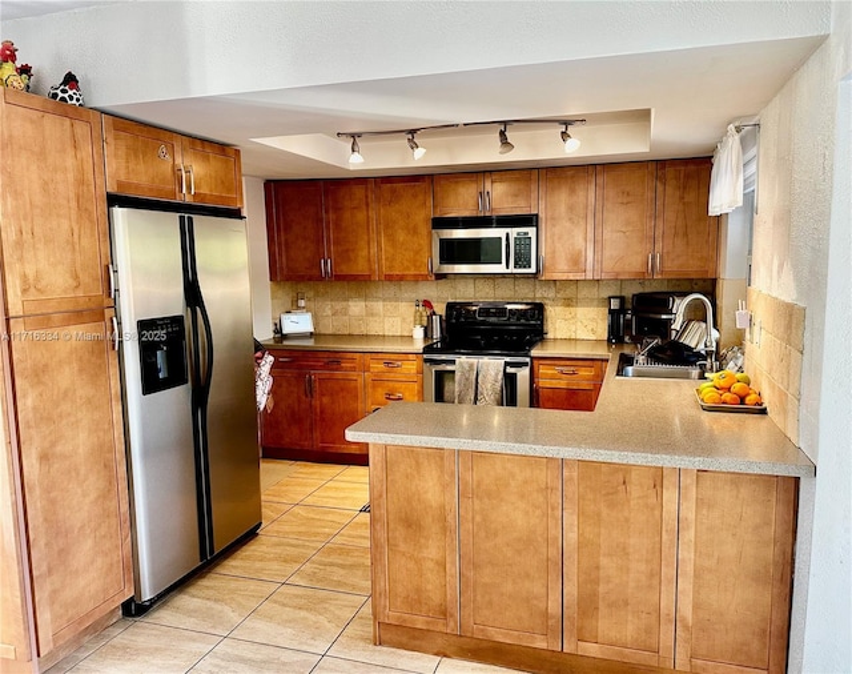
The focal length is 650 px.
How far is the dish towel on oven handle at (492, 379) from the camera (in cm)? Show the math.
Endpoints: (491, 359), (489, 405)
Real size ≈ 31.9 cm
Size in the image = √((491 − 489)² + (405 − 359)²) = 46 px
Depth = focal length × real size ÷ size in the image = 650 × 31.9 ÷ 46 = 450.8 cm
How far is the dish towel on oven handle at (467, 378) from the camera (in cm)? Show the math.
Endpoints: (467, 358), (465, 404)
Real size ≈ 32.2 cm
Size in the image = √((467 − 465)² + (404 − 358)²) = 46 px
Depth = focal length × real size ÷ size in the image = 650 × 32.2 ÷ 46 = 455.0 cm
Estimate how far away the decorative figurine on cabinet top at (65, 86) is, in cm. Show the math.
Endpoints: (47, 96), (83, 96)
Real size ≈ 13.6 cm
Size in the image = 83 − 47 = 36 px
Depth = focal length × real size ÷ size in the image = 650 × 13.6 ÷ 36 = 245.6 cm
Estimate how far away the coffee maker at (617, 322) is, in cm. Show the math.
Endpoints: (617, 295), (616, 343)
Real size ≈ 35.7 cm
Size in the image = √((617 − 616)² + (343 − 295)²) = 48 px
Depth = focal length × real size ÷ size in the image = 650 × 35.7 ÷ 48 = 483.4 cm
